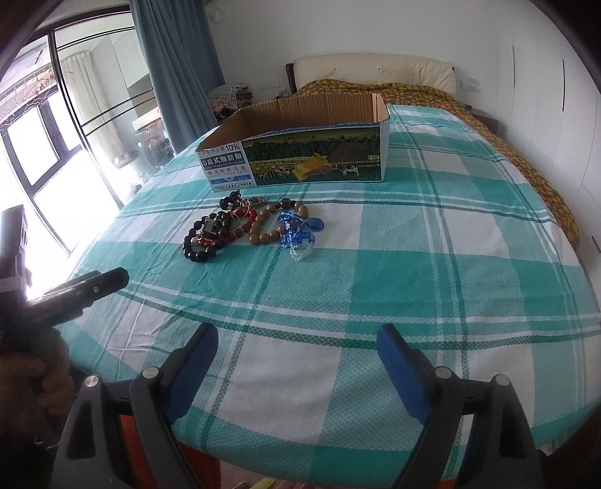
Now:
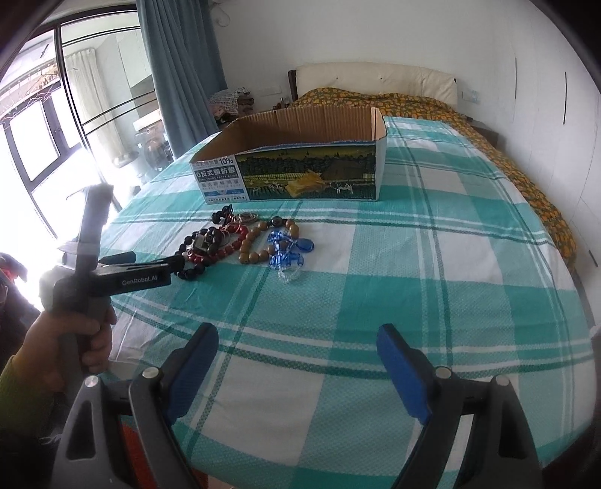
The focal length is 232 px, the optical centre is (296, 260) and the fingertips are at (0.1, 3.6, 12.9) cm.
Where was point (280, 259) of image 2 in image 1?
[291, 238]
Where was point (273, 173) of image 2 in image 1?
[280, 158]
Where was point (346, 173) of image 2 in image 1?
[352, 155]
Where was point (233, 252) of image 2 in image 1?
[243, 234]
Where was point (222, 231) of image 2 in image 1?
[231, 215]
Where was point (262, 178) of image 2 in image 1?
[269, 162]
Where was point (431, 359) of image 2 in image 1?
[447, 331]
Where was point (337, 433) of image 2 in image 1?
[357, 406]
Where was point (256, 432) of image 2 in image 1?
[274, 410]
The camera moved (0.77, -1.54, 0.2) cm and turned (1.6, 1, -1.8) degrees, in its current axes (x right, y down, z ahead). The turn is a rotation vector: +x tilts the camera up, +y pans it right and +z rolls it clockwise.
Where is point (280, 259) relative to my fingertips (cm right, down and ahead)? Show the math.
In image 1: (291, 238)
Lens distortion: small
Corrected for the turn = (291, 238) rotated by (-1.6, -1, 1.8) degrees = (288, 244)
Disparity in y = 244 - 259 = -15 px
Pixels from centre = 244 - 260 = -16 px
Depth = (focal length × move down - pixels from centre × move ahead) / disparity = (232 × (-1.54) - (-16) × 0.2) / (-15) = (-357.28 - (-3.2)) / (-15) = -354.08 / (-15) = 23.6 cm
Right of the camera = (x - centre x) × depth / focal length = (280 - 296) × 23.6 / 232 = -1.6 cm
Down from the camera = (y - centre y) × depth / focal length = (259 - 260) × 23.6 / 232 = -0.1 cm
Offset = (right, down, depth) - fingertips = (-1.6, -0.1, 23.6) - (0.1, 3.6, 12.9) = (-1.7, -3.7, 10.7) cm
Would closing now pinch that exact spot? no
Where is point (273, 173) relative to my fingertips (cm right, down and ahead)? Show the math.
In image 1: (280, 158)
Lens distortion: small
Corrected for the turn = (280, 158) rotated by (-1.6, -1, 1.8) degrees = (279, 165)
Disparity in y = 165 - 173 = -8 px, too small to triangulate
Depth ≈ 29.6 cm
Right of the camera ≈ -3.1 cm
Down from the camera ≈ -11.6 cm
Offset = (right, down, depth) - fingertips = (-3.1, -11.6, 29.6) - (0.1, 3.6, 12.9) = (-3.2, -15.2, 16.7) cm
Would closing now pinch that exact spot? no
